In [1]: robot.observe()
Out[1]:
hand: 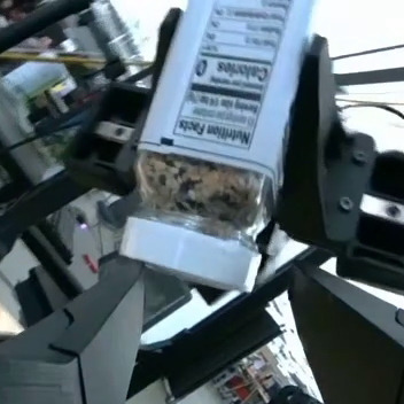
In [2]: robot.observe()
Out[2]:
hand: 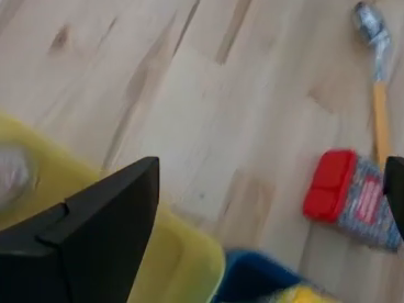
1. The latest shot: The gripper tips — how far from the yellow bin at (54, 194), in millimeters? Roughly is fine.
209 millimeters
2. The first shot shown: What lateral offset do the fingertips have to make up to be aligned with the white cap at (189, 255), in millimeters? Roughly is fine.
Left 9 millimeters
